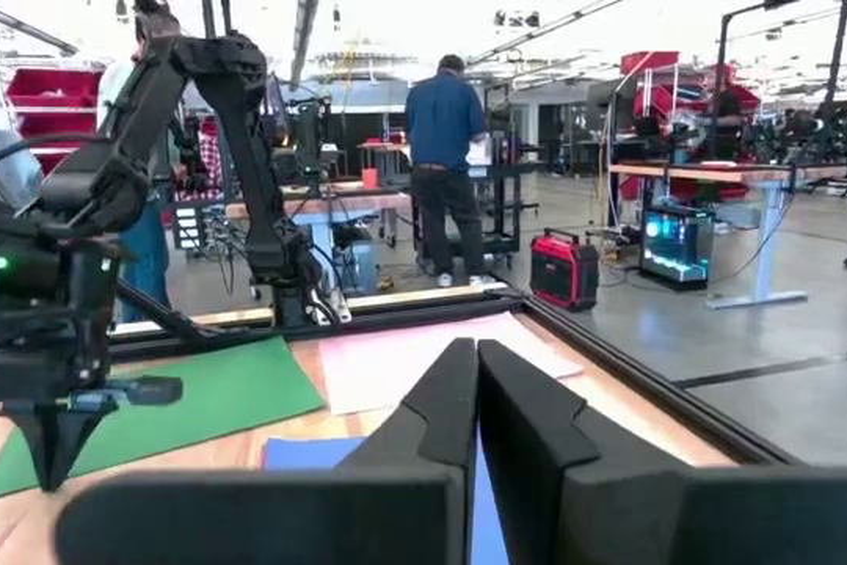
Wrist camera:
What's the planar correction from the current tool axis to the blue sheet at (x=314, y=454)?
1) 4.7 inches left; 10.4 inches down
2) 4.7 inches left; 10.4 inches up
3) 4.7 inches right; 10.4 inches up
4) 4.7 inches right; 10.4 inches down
1

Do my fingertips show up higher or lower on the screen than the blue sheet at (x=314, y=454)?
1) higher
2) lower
1

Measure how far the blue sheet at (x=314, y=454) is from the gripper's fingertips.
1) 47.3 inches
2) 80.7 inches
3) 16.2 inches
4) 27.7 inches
3

